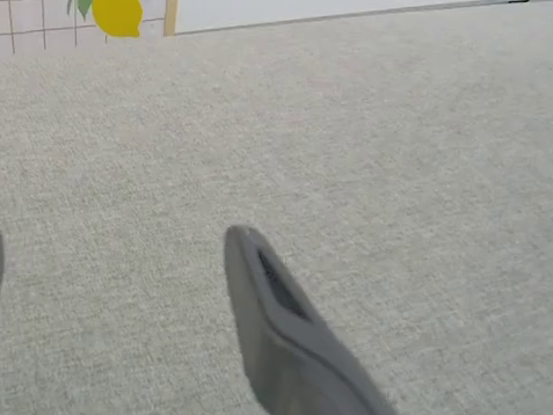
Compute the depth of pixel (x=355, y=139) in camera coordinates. About 27.8 cm from the camera.
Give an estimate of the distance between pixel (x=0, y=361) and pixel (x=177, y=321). 5.3 cm
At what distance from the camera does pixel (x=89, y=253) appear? About 18.2 cm.
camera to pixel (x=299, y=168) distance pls Pixel (x=299, y=168) sits about 24.9 cm away.
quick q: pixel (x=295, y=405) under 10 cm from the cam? yep
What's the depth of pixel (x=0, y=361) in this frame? 14.2 cm, roughly.
